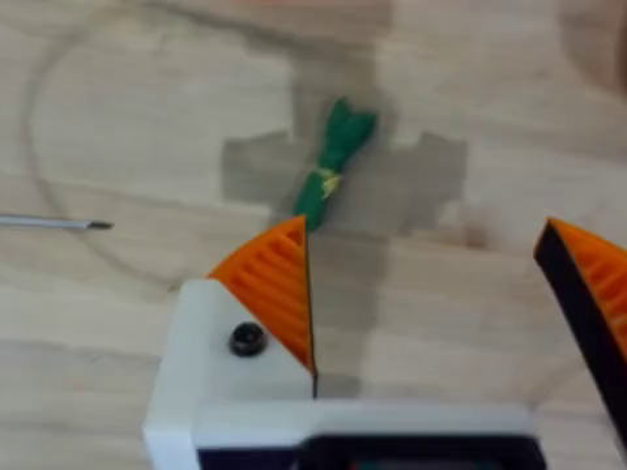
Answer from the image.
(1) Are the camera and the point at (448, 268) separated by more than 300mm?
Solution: yep
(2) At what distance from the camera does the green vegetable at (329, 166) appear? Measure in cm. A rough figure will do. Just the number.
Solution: 36
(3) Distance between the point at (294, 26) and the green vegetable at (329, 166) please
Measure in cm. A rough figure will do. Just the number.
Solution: 11
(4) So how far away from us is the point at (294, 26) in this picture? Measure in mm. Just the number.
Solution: 359
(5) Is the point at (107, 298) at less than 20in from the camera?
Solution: yep
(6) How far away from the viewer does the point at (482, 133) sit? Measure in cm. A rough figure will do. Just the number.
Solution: 39
